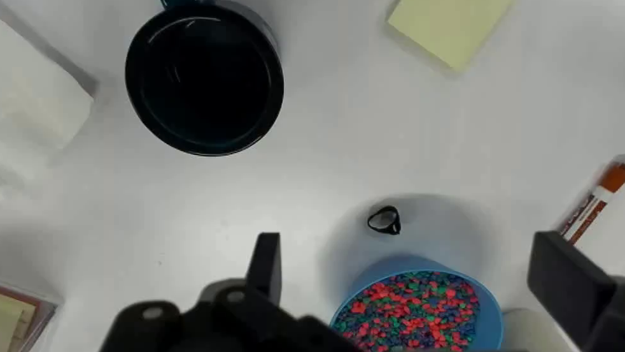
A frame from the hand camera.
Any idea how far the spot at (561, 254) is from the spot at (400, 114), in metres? 0.301
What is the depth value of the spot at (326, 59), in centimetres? 40.5
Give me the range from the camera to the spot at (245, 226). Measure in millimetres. 477
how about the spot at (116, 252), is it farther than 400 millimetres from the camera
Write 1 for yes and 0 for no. 1
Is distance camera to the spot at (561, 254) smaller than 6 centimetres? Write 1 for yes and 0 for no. 0
